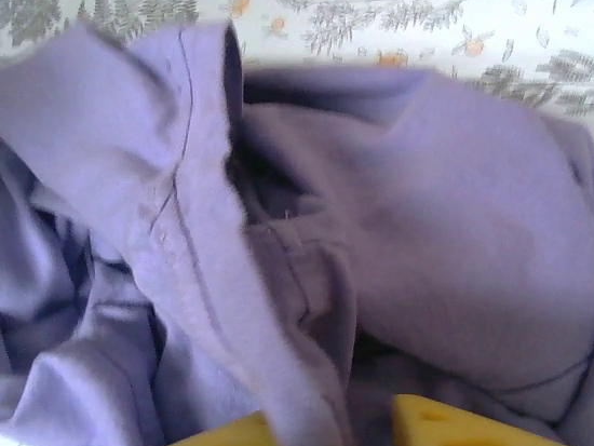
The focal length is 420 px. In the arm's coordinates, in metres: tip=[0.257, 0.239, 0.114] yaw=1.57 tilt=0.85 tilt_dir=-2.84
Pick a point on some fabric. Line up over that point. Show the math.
Fabric: pixel (514, 319)
Where the gripper would land: (426, 412)
Error right in the picture ≈ 0.038 m
Error up in the picture ≈ 0.026 m
Picture right, in the arm's axes = (cos(yaw), sin(yaw)) = (cos(1.57), sin(1.57)) = (0.001, 1.000)
Picture up, in the arm's axes = (-sin(yaw), cos(yaw)) = (-1.000, 0.001)
Move = error right × picture right + error up × picture up = 0.038 × (0.001, 1.000) + 0.026 × (-1.000, 0.001) = (-0.026, 0.038) m
Goal = tip + move = (0.257, 0.239) + (-0.026, 0.038) = (0.231, 0.277) m
Distance to move = √((-0.026)² + 0.038²) = 0.046 m
Lined up before the move (within 0.02 m)? 0.046 ≥ 0.02, so no
